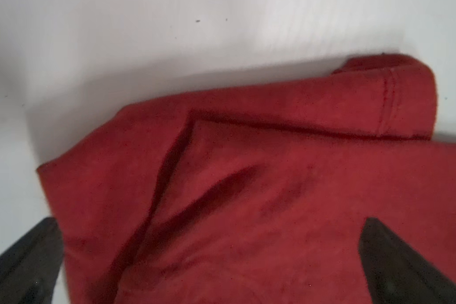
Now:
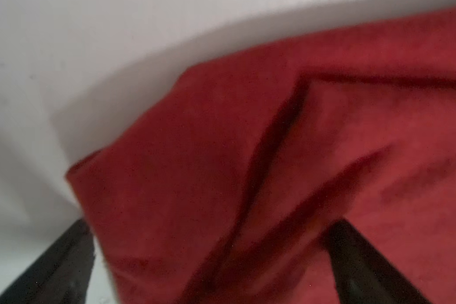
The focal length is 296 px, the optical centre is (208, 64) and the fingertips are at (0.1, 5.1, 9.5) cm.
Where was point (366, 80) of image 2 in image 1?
[232, 122]
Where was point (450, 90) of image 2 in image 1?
[287, 132]
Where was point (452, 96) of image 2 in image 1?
[289, 136]
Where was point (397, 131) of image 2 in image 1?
[253, 158]
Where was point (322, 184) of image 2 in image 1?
[205, 189]
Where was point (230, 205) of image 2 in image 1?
[145, 201]
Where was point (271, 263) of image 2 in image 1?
[170, 244]
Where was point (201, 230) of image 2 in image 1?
[124, 217]
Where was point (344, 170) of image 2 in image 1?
[220, 181]
